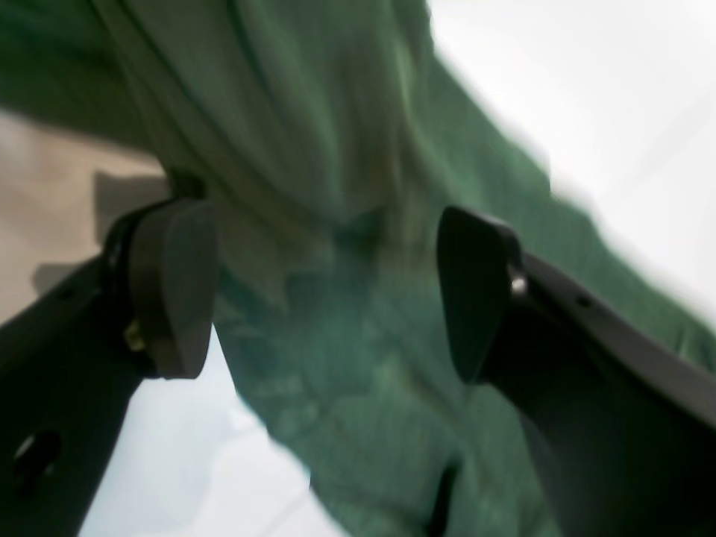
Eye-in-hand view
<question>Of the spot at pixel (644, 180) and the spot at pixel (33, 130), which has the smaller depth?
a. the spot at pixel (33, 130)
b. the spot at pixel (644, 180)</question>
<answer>a</answer>
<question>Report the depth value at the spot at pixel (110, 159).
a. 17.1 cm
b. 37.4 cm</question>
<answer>a</answer>
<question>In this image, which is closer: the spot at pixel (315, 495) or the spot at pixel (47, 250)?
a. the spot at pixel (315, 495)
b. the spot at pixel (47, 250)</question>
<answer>b</answer>
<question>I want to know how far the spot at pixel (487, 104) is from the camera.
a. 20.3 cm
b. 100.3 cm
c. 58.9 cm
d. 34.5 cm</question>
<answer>a</answer>
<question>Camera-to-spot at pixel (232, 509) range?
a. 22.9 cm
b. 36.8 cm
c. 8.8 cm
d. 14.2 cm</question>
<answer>a</answer>
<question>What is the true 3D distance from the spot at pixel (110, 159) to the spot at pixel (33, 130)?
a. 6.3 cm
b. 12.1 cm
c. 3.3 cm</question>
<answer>c</answer>
